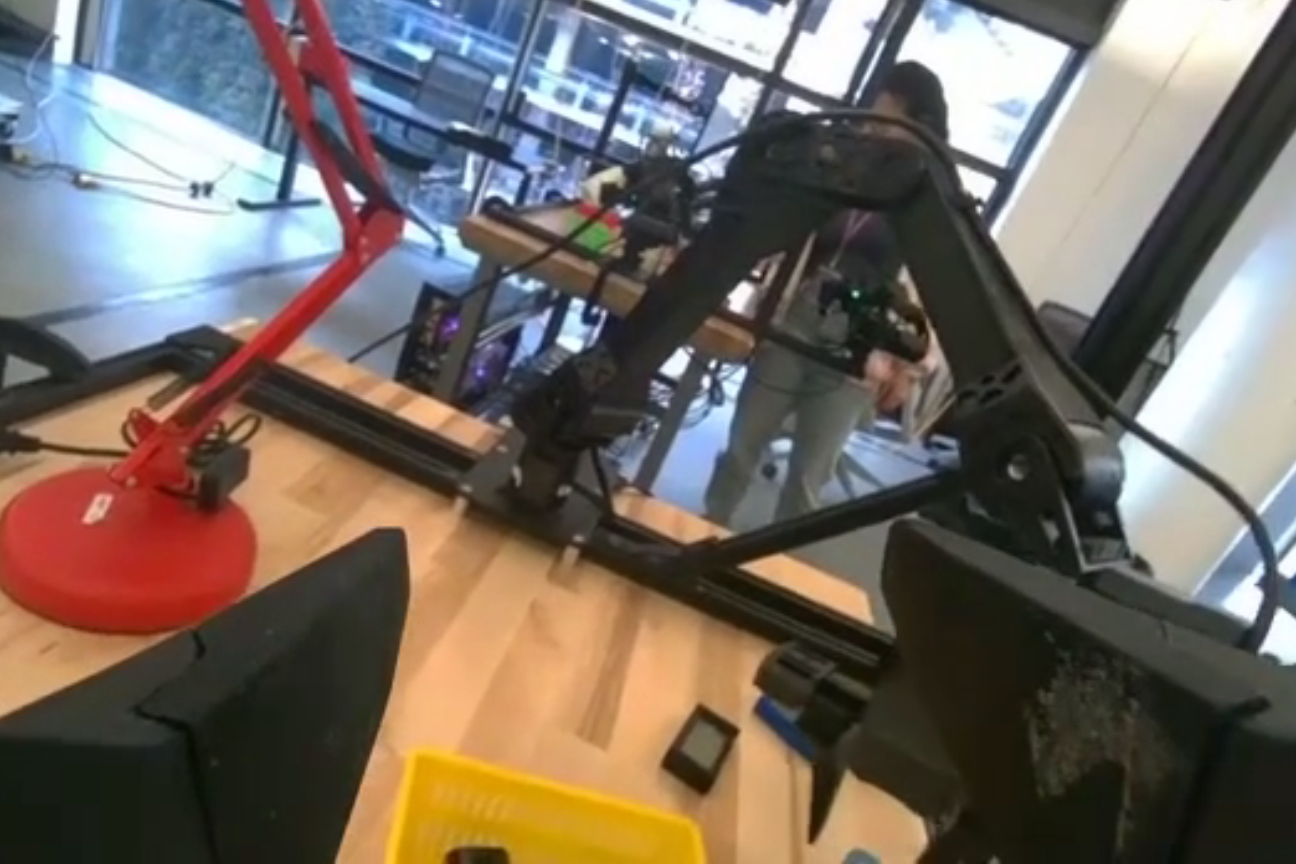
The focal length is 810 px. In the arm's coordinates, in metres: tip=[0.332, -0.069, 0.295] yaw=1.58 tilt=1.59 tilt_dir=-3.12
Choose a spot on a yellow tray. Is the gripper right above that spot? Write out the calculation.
Yellow tray: pixel (475, 803)
Going straight down, the gripper lands: below the picture
Error right in the picture ≈ 0.037 m
Error up in the picture ≈ 0.218 m
Picture right, in the arm's axes = (cos(yaw), sin(yaw)) = (cos(1.58), sin(1.58)) = (-0.009, 1.000)
Picture up, in the arm's axes = (-sin(yaw), cos(yaw)) = (-1.000, -0.009)
Move = error right × picture right + error up × picture up = 0.037 × (-0.009, 1.000) + 0.218 × (-1.000, -0.009) = (-0.218, 0.035) m
Goal = tip + move = (0.332, -0.069) + (-0.218, 0.035) = (0.114, -0.034) m
Length of the move = √((-0.218)² + 0.035²) = 0.221 m
Lined up (within 0.02 m)? 0.221 ≥ 0.02, so no
